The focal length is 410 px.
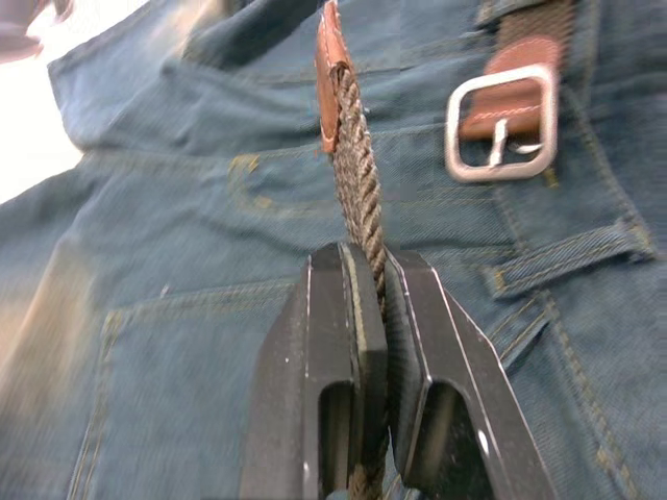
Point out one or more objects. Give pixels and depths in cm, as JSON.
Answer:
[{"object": "buckle", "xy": [499, 121], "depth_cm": 17.2}]

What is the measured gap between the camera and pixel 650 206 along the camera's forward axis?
141mm

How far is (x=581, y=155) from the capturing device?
159mm

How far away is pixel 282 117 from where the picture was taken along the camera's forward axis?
0.249 m

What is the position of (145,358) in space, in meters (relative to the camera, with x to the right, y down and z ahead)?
(-0.093, 0.056, 0.205)

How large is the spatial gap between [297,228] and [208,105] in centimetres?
13.7

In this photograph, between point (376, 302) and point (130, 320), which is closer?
point (376, 302)

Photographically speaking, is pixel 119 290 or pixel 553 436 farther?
pixel 119 290

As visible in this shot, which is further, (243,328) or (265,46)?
(265,46)

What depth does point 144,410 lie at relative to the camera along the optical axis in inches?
7.45

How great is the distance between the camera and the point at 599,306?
133 millimetres

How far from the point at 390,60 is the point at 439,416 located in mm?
223

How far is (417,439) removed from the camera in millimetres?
62

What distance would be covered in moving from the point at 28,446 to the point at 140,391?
0.071m

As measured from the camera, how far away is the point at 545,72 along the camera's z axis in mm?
164

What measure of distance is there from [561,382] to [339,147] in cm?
10.1

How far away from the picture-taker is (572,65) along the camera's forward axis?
0.177 meters

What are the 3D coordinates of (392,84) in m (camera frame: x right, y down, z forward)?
(0.034, -0.090, 0.226)
